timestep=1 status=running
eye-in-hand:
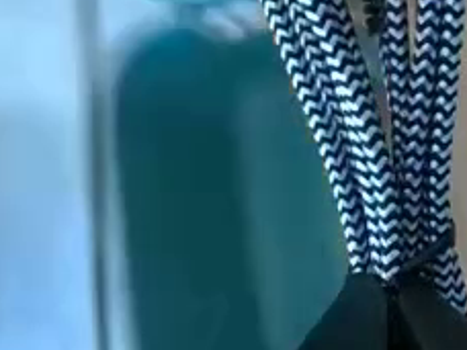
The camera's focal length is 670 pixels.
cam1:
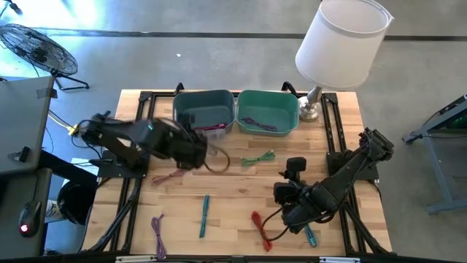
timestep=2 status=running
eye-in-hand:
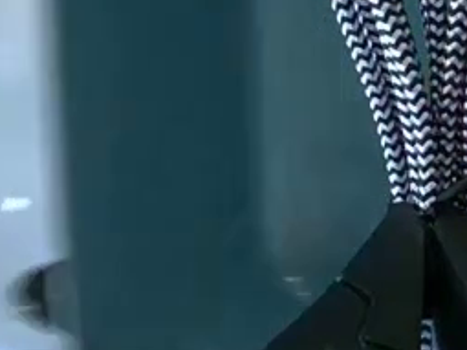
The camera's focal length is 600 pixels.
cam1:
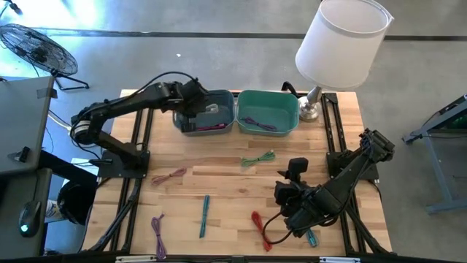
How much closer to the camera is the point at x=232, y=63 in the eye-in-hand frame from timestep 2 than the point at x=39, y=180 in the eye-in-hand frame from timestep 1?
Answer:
1.98 m
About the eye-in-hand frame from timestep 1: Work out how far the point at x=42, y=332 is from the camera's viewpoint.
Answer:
2.27 m
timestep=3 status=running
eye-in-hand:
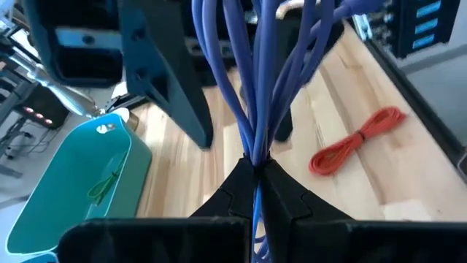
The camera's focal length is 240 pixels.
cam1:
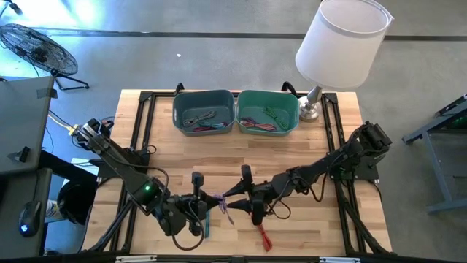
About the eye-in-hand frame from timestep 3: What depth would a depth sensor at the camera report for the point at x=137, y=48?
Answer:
0.13 m
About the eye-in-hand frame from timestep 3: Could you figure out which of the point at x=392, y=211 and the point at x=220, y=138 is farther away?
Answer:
The point at x=220, y=138
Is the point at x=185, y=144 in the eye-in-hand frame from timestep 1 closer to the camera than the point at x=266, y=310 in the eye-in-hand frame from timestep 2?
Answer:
No
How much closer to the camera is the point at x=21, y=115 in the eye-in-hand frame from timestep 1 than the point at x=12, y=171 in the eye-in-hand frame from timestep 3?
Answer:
0.57 m
